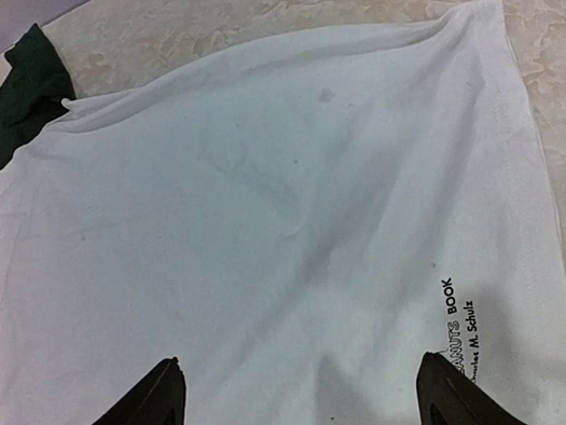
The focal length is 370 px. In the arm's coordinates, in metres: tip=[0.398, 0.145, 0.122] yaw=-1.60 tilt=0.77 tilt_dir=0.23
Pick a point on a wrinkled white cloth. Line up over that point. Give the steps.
Wrinkled white cloth: pixel (311, 209)
Where the gripper would land: (349, 339)
Offset right in the picture ≈ -0.020 m
Offset up in the picture ≈ 0.078 m
Picture right, in the arm's axes = (cos(yaw), sin(yaw)) = (cos(-1.60), sin(-1.60)) = (-0.029, -1.000)
Picture up, in the arm's axes = (-sin(yaw), cos(yaw)) = (1.000, -0.029)
Move = offset right × picture right + offset up × picture up = -0.020 × (-0.029, -1.000) + 0.078 × (1.000, -0.029) = (0.079, 0.018) m
Target = tip + move = (0.398, 0.145) + (0.079, 0.018) = (0.477, 0.163) m
Length of the move = √(0.079² + 0.018²) = 0.081 m
Lined up to begin with (within 0.02 m)? 0.081 ≥ 0.02, so no
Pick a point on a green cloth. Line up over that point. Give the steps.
Green cloth: pixel (26, 104)
Where the gripper would land: (349, 339)
Offset right in the picture ≈ -0.341 m
Offset up in the picture ≈ 0.220 m
Picture right, in the arm's axes = (cos(yaw), sin(yaw)) = (cos(-1.60), sin(-1.60)) = (-0.029, -1.000)
Picture up, in the arm's axes = (-sin(yaw), cos(yaw)) = (1.000, -0.029)
Move = offset right × picture right + offset up × picture up = -0.341 × (-0.029, -1.000) + 0.220 × (1.000, -0.029) = (0.230, 0.335) m
Target = tip + move = (0.398, 0.145) + (0.230, 0.335) = (0.628, 0.480) m
Length of the move = √(0.230² + 0.335²) = 0.406 m
Lined up to begin with (within 0.02 m)? 0.406 ≥ 0.02, so no
